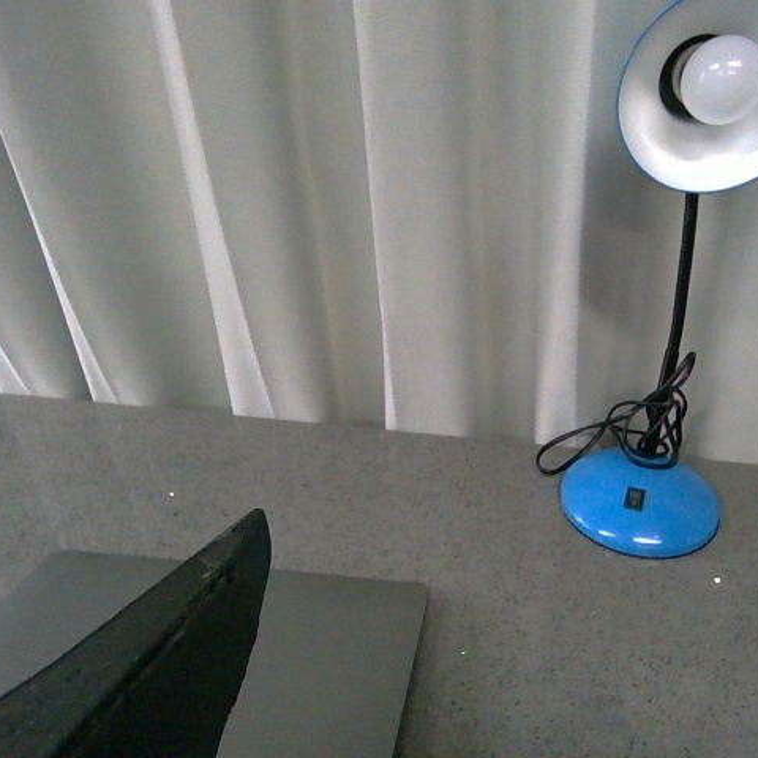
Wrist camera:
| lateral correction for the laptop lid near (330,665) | left |
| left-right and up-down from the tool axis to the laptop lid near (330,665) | left by 10 cm; down by 30 cm |
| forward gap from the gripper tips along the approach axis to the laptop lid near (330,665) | 19 cm |
